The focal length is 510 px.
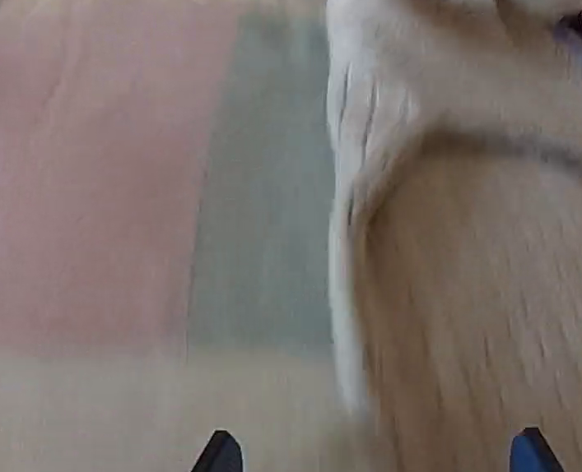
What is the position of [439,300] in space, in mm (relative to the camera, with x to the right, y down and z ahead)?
(55, 24, 182)

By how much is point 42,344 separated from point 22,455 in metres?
0.037

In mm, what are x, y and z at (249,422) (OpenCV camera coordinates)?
(-13, 55, 143)

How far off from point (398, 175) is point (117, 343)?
131 millimetres

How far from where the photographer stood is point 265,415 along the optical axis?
0.476 ft

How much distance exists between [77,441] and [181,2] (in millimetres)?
250

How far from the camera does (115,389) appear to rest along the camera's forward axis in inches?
5.61

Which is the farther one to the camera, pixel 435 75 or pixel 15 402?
pixel 435 75

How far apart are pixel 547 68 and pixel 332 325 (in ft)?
0.915

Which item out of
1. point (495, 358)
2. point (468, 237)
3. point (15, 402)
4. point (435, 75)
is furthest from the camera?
point (435, 75)

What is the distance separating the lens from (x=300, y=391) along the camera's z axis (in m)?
0.152

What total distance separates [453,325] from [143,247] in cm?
11.6

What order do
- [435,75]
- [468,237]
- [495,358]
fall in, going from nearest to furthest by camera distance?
[495,358]
[468,237]
[435,75]

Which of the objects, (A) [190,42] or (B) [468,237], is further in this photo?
(A) [190,42]

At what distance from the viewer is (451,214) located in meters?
0.210

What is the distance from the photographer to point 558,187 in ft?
0.779

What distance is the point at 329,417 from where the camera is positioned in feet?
0.485

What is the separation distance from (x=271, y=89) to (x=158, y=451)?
0.577 ft

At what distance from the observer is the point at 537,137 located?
24.8cm

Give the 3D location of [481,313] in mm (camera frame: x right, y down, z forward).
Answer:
(72, 29, 181)

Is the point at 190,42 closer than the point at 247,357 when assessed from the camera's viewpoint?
No

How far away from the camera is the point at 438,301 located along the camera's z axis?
0.181m

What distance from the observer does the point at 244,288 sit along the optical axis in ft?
0.569
